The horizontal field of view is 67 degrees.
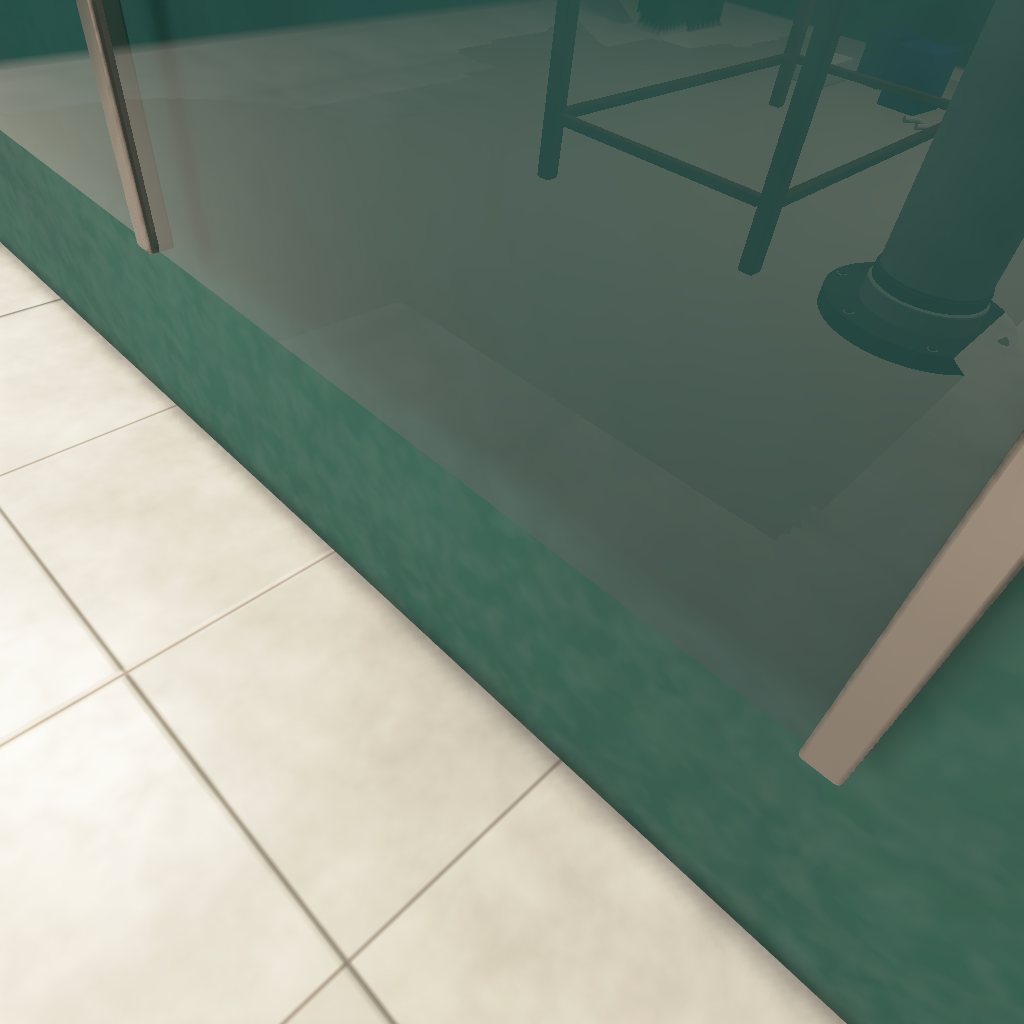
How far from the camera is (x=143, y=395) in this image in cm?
150.7

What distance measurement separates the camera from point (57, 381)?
1.513 meters

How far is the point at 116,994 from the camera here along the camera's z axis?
2.636 feet

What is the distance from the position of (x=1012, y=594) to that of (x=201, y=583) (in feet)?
3.481

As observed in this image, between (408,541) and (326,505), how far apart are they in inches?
8.28

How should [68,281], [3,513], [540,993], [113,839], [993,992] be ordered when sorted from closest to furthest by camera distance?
[993,992] → [540,993] → [113,839] → [3,513] → [68,281]

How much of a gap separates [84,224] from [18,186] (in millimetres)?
319

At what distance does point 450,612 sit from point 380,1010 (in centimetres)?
46.5

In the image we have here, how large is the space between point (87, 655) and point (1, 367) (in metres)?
0.775

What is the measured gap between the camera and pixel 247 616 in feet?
3.800

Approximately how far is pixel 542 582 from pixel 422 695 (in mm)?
322

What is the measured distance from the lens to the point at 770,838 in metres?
0.792

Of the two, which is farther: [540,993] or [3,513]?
[3,513]

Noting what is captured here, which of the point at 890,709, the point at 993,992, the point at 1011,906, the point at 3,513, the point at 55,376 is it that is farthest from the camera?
the point at 55,376

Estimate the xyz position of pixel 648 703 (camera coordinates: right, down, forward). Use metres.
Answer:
(0.147, 0.206, 0.836)

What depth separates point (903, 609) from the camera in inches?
17.91

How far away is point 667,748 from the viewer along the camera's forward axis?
0.849 meters

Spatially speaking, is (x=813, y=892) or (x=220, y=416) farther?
(x=220, y=416)

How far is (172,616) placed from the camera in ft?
3.758

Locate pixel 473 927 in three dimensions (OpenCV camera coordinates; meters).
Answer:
(-0.044, 0.471, 0.881)

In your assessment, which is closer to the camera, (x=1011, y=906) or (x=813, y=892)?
(x=1011, y=906)

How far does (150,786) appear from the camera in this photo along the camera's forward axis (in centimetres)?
96.2

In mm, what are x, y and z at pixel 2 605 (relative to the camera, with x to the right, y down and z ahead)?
(-742, 136, 1131)
